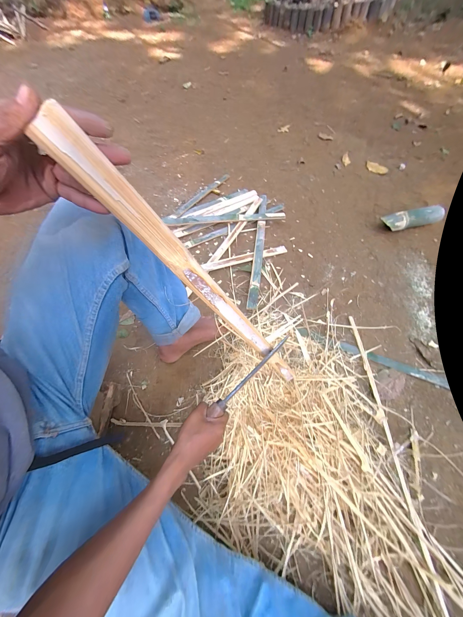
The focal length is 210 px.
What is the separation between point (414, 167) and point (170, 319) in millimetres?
1605

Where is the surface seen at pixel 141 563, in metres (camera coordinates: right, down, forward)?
(-0.136, 0.384, 0.313)

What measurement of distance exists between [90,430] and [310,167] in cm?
146.5

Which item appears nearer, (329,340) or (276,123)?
(329,340)

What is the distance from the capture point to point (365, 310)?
74.9cm

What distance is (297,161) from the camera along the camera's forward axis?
1.192 meters

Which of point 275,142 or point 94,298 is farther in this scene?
point 275,142

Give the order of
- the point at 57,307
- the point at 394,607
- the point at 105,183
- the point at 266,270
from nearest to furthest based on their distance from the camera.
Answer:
1. the point at 105,183
2. the point at 57,307
3. the point at 394,607
4. the point at 266,270

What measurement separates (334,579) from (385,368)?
0.510 m

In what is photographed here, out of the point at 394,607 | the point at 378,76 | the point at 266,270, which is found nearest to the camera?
the point at 394,607

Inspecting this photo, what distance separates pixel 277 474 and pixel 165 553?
0.847 feet

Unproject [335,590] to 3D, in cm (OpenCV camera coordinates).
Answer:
(21.6, 58.3, 42.9)

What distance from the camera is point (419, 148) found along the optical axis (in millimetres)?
1271

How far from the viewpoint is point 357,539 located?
0.456 meters

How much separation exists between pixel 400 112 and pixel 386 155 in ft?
2.012

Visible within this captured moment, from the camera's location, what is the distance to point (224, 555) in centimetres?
36.9

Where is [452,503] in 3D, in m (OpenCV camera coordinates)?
(0.542, 0.478, 0.510)

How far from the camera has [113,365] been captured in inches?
24.88

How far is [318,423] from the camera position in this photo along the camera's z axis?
0.518m

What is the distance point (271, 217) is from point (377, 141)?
42.35 inches

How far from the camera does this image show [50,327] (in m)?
0.329

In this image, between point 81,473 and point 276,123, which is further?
point 276,123

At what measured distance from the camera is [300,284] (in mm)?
796
